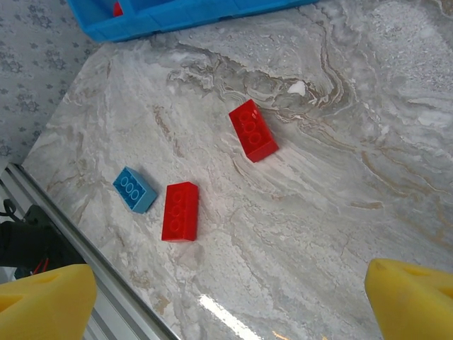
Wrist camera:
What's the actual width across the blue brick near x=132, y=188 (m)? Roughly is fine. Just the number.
0.04
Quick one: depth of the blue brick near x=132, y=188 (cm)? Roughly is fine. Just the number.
36
